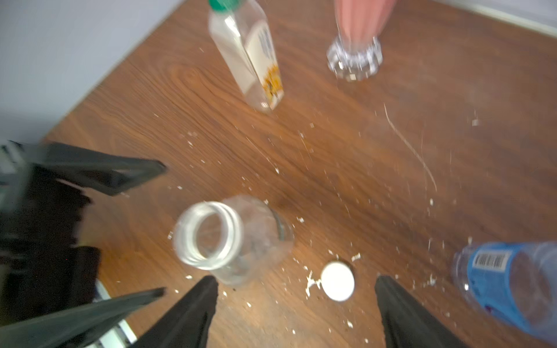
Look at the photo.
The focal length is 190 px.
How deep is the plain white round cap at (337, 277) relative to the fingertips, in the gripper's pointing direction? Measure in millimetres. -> 106 millimetres or so.
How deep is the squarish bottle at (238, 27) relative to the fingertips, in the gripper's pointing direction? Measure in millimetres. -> 204 millimetres or so.
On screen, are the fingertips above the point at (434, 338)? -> Yes.
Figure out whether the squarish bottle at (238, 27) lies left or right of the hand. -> Going by the photo, left.
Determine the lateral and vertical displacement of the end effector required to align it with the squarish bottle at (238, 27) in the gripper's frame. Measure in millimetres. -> The in-plane displacement from the gripper axis to the squarish bottle at (238, 27) amounts to 58 millimetres to the left and 130 millimetres up.
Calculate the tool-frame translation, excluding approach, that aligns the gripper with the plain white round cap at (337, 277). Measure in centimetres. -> It's 6.1 centimetres to the right and 13.1 centimetres down.
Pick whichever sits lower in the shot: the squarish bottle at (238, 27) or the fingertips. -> In the shot, the fingertips appear lower than the squarish bottle at (238, 27).
